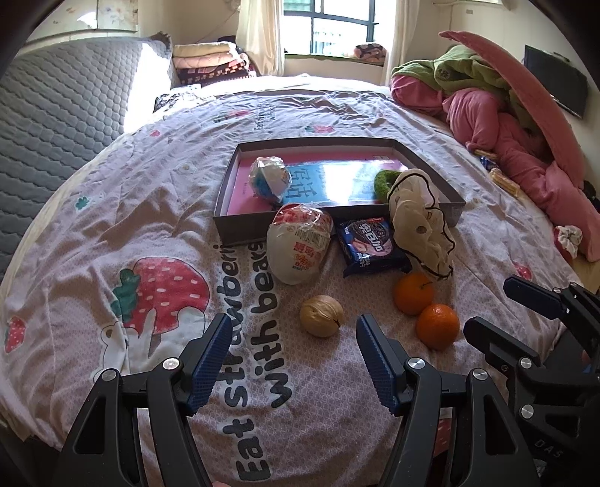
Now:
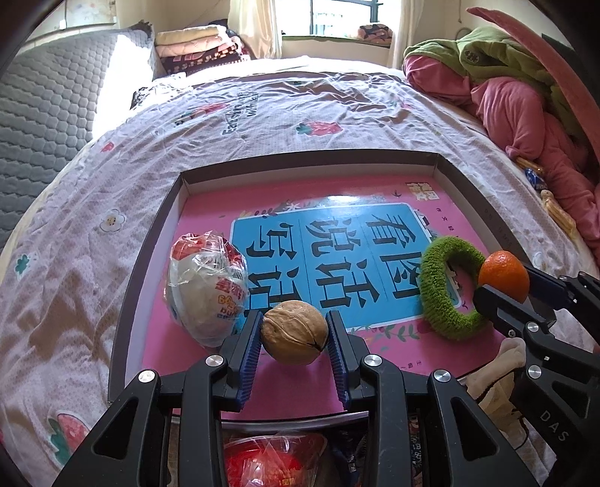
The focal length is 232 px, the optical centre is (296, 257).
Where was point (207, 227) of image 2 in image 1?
hidden
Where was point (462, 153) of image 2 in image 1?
[421, 144]
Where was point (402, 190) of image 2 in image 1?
[370, 158]
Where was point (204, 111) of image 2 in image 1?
[235, 115]
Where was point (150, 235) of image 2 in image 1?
[229, 166]
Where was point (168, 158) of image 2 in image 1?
[219, 140]
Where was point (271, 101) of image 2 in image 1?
[285, 111]
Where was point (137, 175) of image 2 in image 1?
[195, 148]
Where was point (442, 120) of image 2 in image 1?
[411, 125]
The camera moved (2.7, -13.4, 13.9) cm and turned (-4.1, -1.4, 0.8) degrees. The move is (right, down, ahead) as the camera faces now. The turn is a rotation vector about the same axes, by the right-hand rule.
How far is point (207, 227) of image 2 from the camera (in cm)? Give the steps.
Same point in image 1: hidden, so can't triangulate
Depth ≈ 20.0 cm
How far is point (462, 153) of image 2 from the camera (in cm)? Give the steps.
Same point in image 1: (421, 144)
Lens distortion: too large to triangulate
Depth ≈ 30.2 cm
